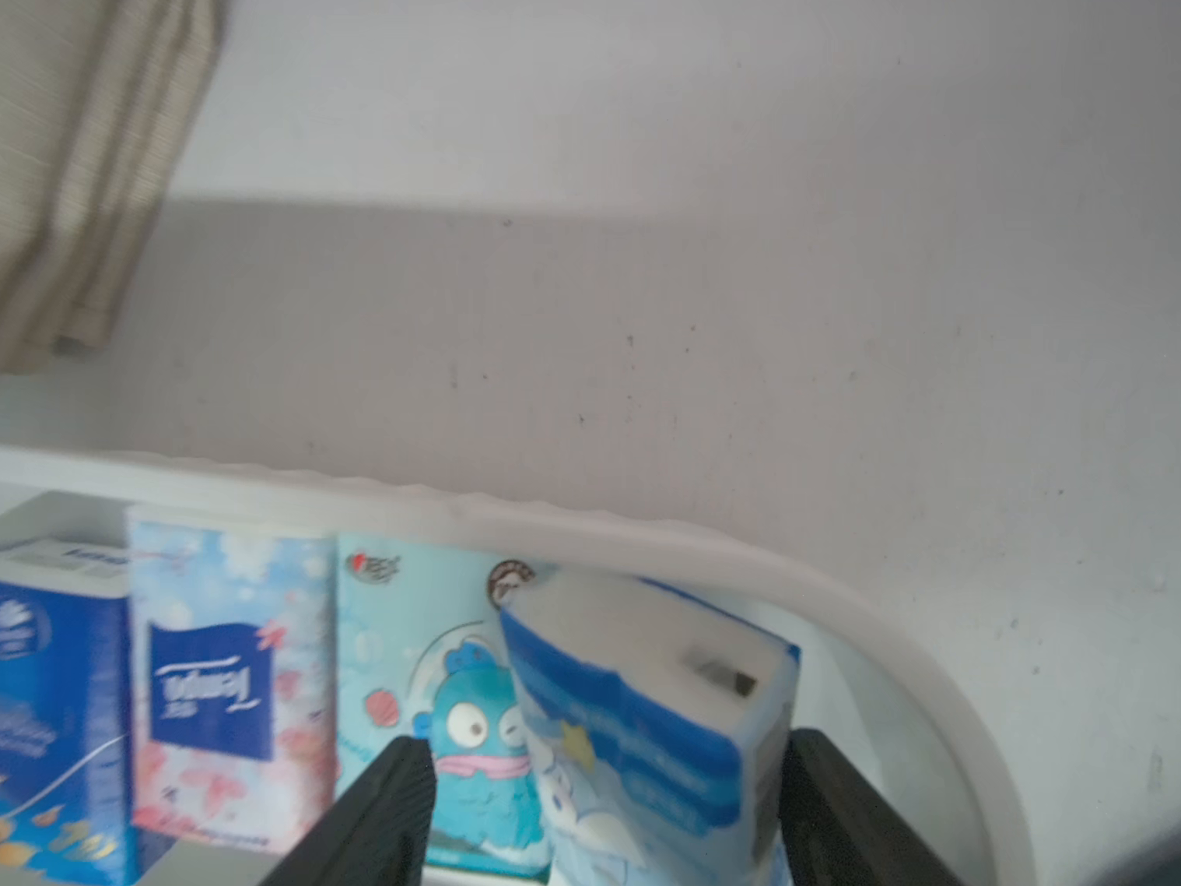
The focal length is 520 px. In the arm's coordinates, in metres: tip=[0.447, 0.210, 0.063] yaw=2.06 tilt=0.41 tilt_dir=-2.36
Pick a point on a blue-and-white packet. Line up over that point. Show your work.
Blue-and-white packet: pixel (651, 694)
Going straight down, the gripper lands at: (587, 750)
Offset right in the image: about 0.010 m
Offset up in the image: about 0.021 m
Image right, in the arm's axes = (cos(yaw), sin(yaw)) = (cos(2.06), sin(2.06)) = (-0.470, 0.883)
Image up, in the arm's axes = (-sin(yaw), cos(yaw)) = (-0.883, -0.470)
Move = offset right * image right + offset up * image up = 0.010 * (-0.470, 0.883) + 0.021 * (-0.883, -0.470) = (-0.023, -0.001) m
Target = tip + move = (0.447, 0.210) + (-0.023, -0.001) = (0.424, 0.209) m
Length of the move = sqrt((-0.023)^2 + (-0.001)^2) = 0.023 m
Lined up to begin with (within 0.02 m)? 0.023 >= 0.02, so no
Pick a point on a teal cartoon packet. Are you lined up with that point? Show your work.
Teal cartoon packet: pixel (424, 652)
Going straight down, the gripper lands at: (587, 750)
Offset right in the image: about -0.034 m
Offset up in the image: about 0.011 m
Image right, in the arm's axes = (cos(yaw), sin(yaw)) = (cos(2.06), sin(2.06)) = (-0.470, 0.883)
Image up, in the arm's axes = (-sin(yaw), cos(yaw)) = (-0.883, -0.470)
Move = offset right * image right + offset up * image up = -0.034 * (-0.470, 0.883) + 0.011 * (-0.883, -0.470) = (0.006, -0.035) m
Target = tip + move = (0.447, 0.210) + (0.006, -0.035) = (0.453, 0.175) m
Length of the move = sqrt(0.006^2 + (-0.035)^2) = 0.036 m
Lined up (within 0.02 m)? 0.036 >= 0.02, so no
